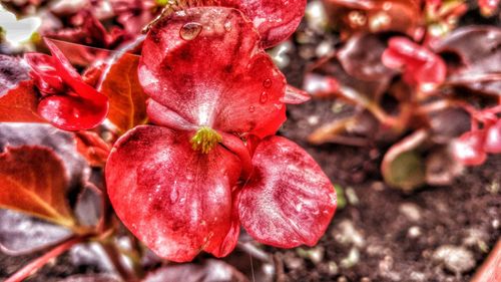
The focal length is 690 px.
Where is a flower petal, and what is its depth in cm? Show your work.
Pixel: (211, 70)
Edges: (148, 34), (280, 110)
Apparent span = √((280 - 148)² + (110 - 34)²) = 152 px
Physical span ≈ 2.0 cm
Depth = focal length × physical span / apparent span = 690 × 2.0 / 152 = 9.1 cm
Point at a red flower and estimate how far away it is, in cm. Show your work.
Pixel: (210, 146)
Edges: (184, 11), (232, 248)
Apparent span = √((232 - 184)² + (248 - 11)²) = 242 px
Physical span ≈ 3.3 cm
Depth = focal length × physical span / apparent span = 690 × 3.3 / 242 = 9.4 cm
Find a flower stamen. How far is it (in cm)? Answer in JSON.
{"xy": [205, 139], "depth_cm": 9.2}
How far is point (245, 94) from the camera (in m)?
0.09
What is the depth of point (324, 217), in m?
0.10
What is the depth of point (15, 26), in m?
0.10
